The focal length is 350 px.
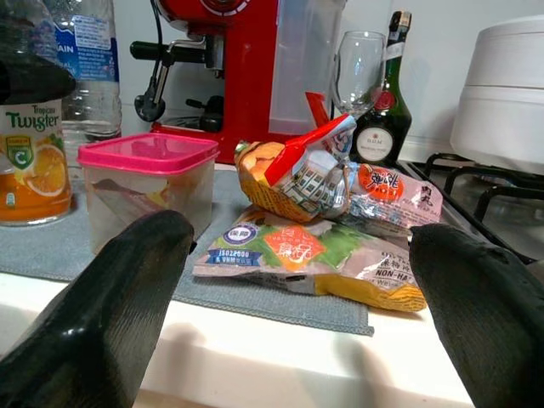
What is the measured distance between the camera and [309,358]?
0.484ft

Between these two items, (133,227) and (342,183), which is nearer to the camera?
(133,227)

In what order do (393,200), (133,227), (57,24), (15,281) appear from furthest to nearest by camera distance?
(57,24)
(393,200)
(15,281)
(133,227)

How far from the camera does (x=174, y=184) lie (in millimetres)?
194

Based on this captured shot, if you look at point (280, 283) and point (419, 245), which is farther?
point (280, 283)

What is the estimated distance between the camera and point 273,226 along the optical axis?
0.206 metres

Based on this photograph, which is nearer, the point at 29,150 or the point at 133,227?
the point at 133,227

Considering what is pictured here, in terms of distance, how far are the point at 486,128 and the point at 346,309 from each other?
1.245 feet

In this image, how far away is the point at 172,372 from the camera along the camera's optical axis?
0.155 m

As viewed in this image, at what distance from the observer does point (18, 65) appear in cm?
20.9

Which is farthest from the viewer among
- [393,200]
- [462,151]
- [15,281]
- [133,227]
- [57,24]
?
[462,151]

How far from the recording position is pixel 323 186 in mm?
194

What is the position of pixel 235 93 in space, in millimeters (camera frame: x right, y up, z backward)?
(-46, 145, -472)

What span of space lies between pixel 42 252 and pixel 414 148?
0.611m

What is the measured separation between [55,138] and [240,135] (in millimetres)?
273

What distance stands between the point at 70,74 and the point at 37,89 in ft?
0.131

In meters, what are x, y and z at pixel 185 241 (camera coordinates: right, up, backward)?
(-0.024, -0.012, -0.099)

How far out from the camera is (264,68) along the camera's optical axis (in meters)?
0.455

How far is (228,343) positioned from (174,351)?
0.96 inches

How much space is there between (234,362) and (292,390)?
27 millimetres

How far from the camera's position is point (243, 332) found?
0.157 metres

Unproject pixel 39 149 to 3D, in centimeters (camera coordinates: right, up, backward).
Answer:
(-15.1, 3.3, -22.7)

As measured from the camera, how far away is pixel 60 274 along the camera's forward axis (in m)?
0.185
